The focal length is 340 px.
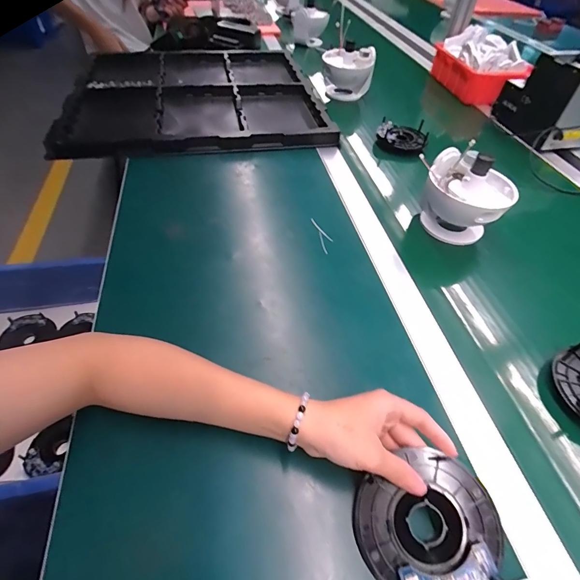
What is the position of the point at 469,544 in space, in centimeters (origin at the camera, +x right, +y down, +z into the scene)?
(13.0, 18.5, 24.9)

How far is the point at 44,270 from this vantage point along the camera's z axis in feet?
2.195

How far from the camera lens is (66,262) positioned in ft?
2.187

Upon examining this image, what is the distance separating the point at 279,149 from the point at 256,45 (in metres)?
0.566

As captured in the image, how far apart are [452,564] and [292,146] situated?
635mm

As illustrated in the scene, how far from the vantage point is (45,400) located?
26.8cm

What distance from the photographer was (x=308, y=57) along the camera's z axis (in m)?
1.107

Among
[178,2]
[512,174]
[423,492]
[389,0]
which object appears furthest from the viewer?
[389,0]

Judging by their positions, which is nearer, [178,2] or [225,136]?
[225,136]

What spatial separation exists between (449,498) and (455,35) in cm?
110.5

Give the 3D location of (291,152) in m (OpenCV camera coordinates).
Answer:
(0.002, -0.263, 0.656)

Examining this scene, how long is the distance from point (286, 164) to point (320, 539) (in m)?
0.561

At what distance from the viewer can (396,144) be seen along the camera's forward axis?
66.2 cm

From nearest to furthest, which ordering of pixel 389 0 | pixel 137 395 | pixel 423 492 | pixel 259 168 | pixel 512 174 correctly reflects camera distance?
pixel 423 492 < pixel 137 395 < pixel 259 168 < pixel 512 174 < pixel 389 0

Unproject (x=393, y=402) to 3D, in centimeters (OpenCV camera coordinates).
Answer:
(8.5, 9.2, 28.1)

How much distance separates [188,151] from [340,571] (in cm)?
66.7

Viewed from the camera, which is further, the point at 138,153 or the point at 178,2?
the point at 178,2

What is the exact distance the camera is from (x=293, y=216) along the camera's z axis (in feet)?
1.718

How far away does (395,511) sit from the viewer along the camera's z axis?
0.266 m

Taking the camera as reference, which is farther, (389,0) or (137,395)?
(389,0)

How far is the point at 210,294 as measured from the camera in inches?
18.91

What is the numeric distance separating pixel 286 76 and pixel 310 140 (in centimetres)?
37.5

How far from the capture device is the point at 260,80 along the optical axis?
851 millimetres
